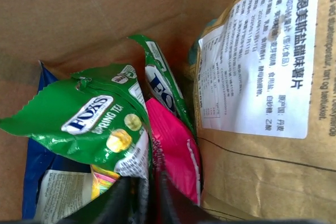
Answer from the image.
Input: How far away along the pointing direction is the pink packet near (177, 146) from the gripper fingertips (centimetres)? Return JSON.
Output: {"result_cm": 1}
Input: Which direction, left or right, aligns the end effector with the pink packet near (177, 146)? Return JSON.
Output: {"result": "right"}
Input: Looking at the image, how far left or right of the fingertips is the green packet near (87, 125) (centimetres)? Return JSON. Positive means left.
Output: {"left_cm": 3}
